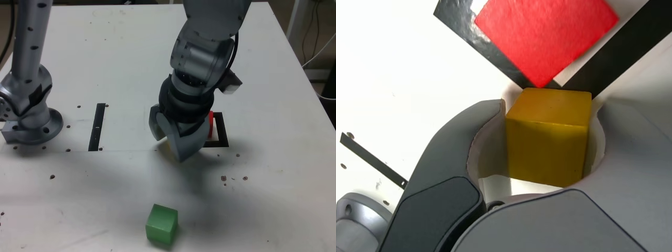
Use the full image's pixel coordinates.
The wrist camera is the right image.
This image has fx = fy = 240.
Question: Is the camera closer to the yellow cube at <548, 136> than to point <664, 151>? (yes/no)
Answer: no

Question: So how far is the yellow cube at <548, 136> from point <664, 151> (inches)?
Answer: About 1.8 in, straight-line.

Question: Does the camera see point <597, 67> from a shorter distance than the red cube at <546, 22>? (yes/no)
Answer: no

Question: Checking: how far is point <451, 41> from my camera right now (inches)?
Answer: That's 5.8 in.

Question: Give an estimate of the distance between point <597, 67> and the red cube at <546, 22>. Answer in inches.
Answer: Around 2.1 in.

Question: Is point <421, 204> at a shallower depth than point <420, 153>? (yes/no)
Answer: yes

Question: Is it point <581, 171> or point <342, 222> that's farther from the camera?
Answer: That's point <342, 222>.

